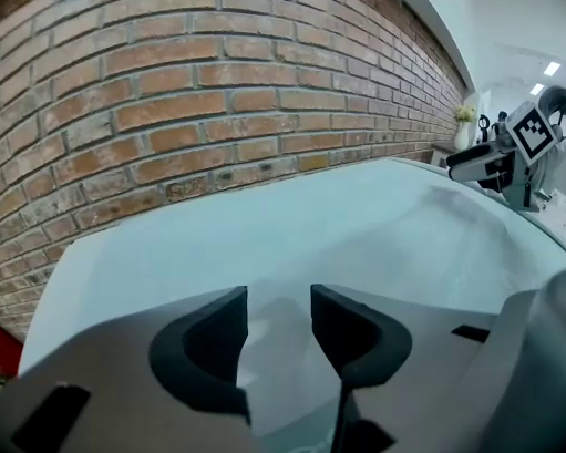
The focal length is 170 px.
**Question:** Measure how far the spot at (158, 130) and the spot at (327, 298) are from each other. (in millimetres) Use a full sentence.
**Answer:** The spot at (158, 130) and the spot at (327, 298) are 391 millimeters apart.

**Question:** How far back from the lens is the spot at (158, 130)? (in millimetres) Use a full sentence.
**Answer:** The spot at (158, 130) lies at roughly 252 millimeters from the camera.

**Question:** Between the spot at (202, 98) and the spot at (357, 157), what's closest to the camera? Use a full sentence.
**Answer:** Depth-wise, of the spot at (202, 98) and the spot at (357, 157), the nearer is the spot at (202, 98).

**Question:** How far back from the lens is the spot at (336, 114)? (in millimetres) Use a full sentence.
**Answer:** From the look of it, the spot at (336, 114) is 428 millimeters from the camera.

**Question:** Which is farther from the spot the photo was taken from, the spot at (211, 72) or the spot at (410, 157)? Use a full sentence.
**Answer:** Between the spot at (211, 72) and the spot at (410, 157), the greater distance from the camera belongs to the spot at (410, 157).

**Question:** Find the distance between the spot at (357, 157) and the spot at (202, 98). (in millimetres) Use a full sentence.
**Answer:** The real-world distance between the spot at (357, 157) and the spot at (202, 98) is approximately 547 millimeters.

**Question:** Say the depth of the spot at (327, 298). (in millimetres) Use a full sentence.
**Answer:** The spot at (327, 298) is at a depth of 84 millimeters.

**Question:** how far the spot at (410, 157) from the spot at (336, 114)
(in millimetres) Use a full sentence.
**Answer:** distance from the spot at (410, 157) to the spot at (336, 114) is roughly 710 millimeters

